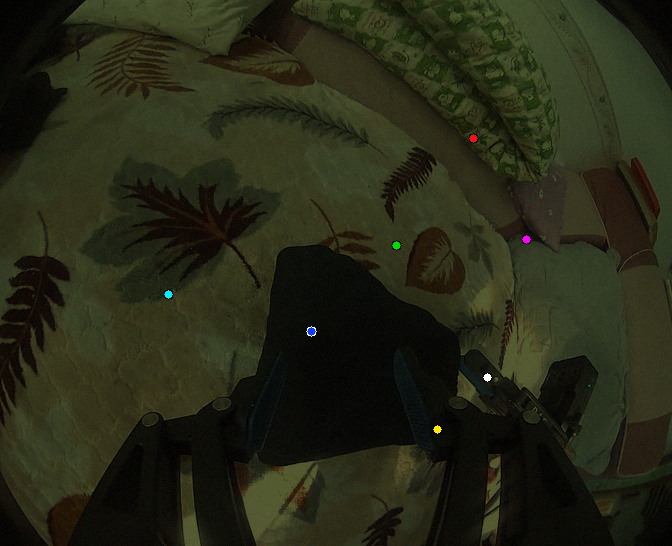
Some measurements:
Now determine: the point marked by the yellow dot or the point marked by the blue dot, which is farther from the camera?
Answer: The point marked by the blue dot is further away.
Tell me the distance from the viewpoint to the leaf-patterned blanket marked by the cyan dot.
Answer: 15.3cm or so.
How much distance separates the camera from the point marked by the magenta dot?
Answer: Its depth is about 57.0cm.
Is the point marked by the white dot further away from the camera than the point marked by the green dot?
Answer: No.
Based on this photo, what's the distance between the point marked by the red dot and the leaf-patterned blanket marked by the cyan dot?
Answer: Just about 46.9cm.
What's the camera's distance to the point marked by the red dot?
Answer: 34.1cm or so.
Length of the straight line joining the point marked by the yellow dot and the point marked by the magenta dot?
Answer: About 72.5cm.
